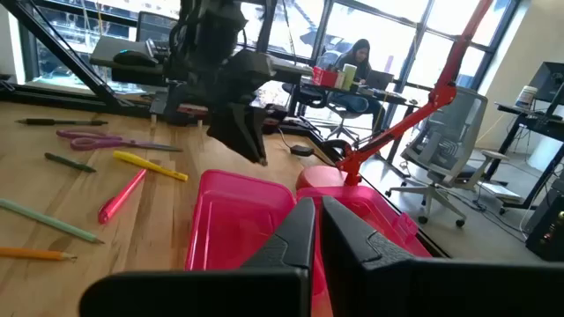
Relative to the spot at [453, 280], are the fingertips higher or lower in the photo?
higher
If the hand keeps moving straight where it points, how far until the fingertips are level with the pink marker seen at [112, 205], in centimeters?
about 21.8 centimeters
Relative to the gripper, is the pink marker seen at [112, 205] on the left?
yes
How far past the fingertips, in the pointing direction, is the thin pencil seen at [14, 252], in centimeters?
about 12.7 centimeters
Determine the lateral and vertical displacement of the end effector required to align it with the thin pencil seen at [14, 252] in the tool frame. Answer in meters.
0.271 meters to the left / 0.122 meters down
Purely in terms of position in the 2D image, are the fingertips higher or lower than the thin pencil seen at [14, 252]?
higher
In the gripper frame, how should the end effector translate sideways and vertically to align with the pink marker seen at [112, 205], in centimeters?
23.0 centimeters to the left / 12.3 centimeters down
